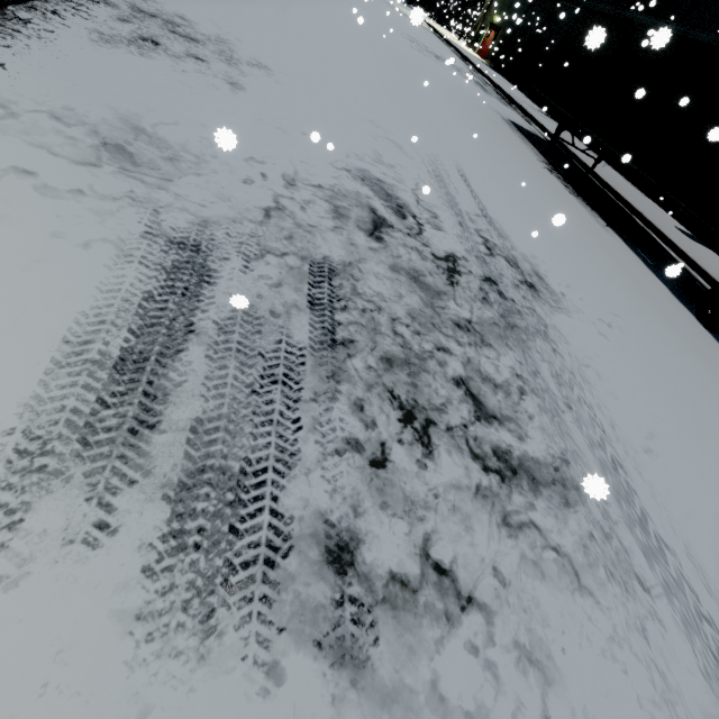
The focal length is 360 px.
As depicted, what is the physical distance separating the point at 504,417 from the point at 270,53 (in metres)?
7.81

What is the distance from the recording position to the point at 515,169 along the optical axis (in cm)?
941

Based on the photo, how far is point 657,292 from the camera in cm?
755

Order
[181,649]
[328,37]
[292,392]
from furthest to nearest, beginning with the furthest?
[328,37]
[292,392]
[181,649]

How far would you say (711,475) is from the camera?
3.72 m

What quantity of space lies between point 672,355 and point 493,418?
4580mm

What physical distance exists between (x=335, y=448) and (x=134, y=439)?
1.02 meters

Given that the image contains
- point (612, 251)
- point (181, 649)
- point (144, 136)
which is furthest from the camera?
point (612, 251)

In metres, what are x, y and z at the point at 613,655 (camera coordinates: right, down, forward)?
(1.43, 1.66, 2.02)

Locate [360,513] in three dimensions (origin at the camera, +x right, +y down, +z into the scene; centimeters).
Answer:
(0, 83, 193)

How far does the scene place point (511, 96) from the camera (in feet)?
66.2

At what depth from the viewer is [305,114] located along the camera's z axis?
5.45 m

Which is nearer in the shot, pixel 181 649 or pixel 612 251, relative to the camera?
pixel 181 649

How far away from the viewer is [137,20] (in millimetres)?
5020

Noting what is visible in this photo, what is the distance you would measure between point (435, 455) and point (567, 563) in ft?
3.48

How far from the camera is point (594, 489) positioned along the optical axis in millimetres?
1934

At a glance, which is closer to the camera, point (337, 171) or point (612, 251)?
point (337, 171)

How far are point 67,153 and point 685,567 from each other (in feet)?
18.5

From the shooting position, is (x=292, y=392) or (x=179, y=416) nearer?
(x=179, y=416)

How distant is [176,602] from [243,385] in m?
1.07

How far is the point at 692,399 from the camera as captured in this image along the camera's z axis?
15.7 feet

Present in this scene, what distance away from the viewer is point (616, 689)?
1915mm

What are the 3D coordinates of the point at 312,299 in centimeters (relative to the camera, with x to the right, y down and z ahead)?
(-37, -48, 286)
